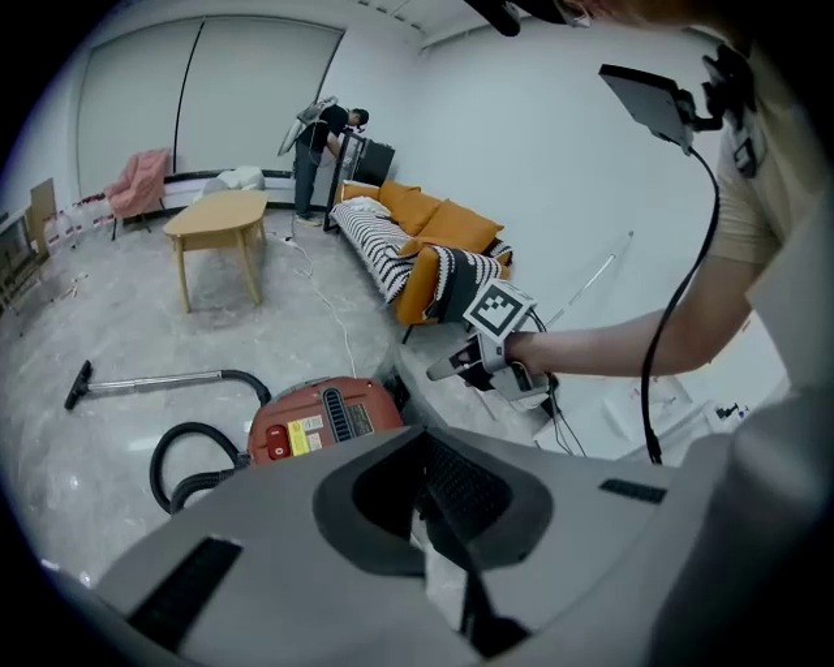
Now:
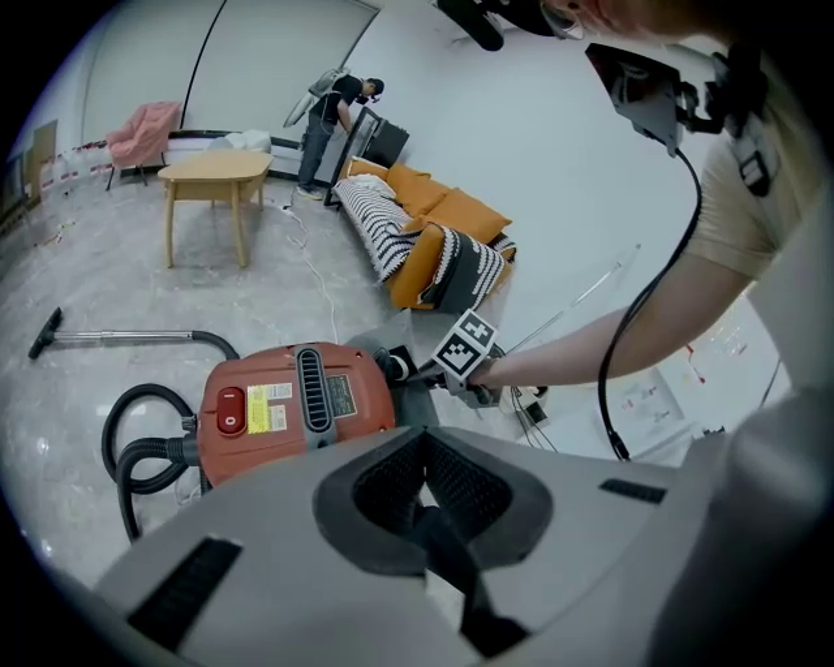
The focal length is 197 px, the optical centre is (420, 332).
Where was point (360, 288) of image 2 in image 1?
[368, 309]
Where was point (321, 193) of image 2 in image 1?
[319, 218]
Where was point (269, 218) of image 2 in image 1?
[273, 251]
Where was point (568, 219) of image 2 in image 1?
[559, 215]
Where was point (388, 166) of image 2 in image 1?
[380, 184]
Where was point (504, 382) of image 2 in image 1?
moved
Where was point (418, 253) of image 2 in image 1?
[417, 275]
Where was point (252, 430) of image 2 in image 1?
[298, 456]
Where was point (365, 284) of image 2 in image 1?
[373, 304]
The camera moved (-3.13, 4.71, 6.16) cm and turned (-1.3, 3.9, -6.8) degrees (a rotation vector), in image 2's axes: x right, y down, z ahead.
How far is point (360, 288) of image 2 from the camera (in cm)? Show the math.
Match in image 1: (368, 309)
Lens distortion: small
Corrected for the turn = (368, 309) rotated by (1.3, -3.9, 6.8) degrees = (357, 297)
Disparity in y = 297 - 288 = 9 px, too small to triangulate
Depth by eye ≈ 112.8 cm
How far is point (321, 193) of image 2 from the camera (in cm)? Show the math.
Match in image 1: (319, 218)
Lens distortion: too large to triangulate
Depth by eye ≈ 181.0 cm
